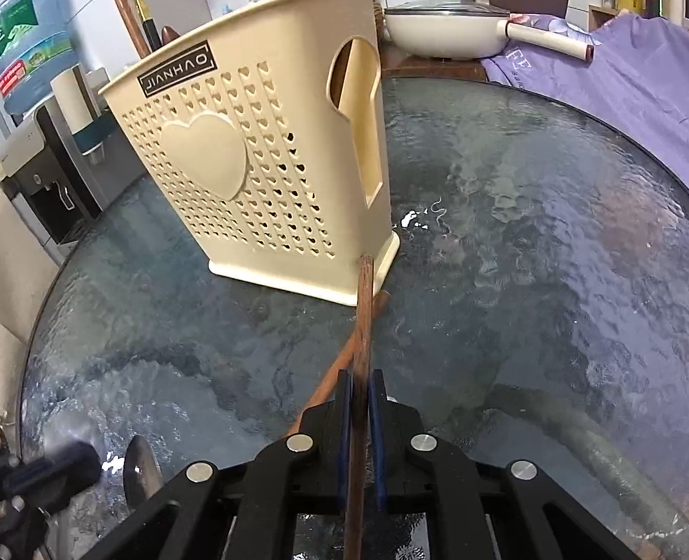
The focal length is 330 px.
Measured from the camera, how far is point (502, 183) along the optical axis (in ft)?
0.790

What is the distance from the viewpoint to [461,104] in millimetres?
376

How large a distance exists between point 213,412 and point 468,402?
13.3 cm

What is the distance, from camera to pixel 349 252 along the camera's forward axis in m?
0.159

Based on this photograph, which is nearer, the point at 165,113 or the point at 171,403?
the point at 165,113

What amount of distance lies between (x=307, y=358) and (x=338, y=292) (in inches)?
1.64

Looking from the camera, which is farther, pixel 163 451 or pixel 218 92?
pixel 163 451

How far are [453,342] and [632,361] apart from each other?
0.110m

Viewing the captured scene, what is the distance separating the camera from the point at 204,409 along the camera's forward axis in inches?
6.34

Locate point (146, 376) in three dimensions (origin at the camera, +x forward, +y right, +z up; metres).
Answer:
(0.184, -0.134, -0.063)

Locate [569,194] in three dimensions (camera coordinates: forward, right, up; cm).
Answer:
(21.9, 18.7, 7.4)

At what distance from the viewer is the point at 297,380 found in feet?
0.535

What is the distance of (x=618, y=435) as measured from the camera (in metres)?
0.103

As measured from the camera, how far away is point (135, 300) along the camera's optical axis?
238 millimetres

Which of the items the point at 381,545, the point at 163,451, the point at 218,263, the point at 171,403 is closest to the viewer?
the point at 381,545

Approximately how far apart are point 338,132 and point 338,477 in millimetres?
112

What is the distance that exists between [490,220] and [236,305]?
185 mm

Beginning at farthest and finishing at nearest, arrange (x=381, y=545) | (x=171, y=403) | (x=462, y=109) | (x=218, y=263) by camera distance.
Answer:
1. (x=462, y=109)
2. (x=218, y=263)
3. (x=171, y=403)
4. (x=381, y=545)

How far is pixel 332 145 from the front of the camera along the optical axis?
0.115 m

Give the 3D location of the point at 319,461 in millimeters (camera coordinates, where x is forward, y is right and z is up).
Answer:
(73, -7, -46)

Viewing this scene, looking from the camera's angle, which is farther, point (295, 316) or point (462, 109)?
point (462, 109)

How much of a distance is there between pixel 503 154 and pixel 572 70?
0.404 meters

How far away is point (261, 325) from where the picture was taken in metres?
0.192
